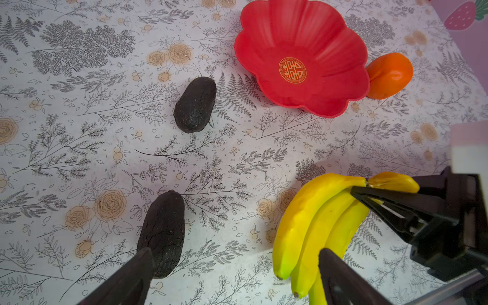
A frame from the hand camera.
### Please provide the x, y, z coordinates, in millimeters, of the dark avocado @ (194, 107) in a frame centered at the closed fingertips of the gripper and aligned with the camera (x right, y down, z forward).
(-61, -113, 138)

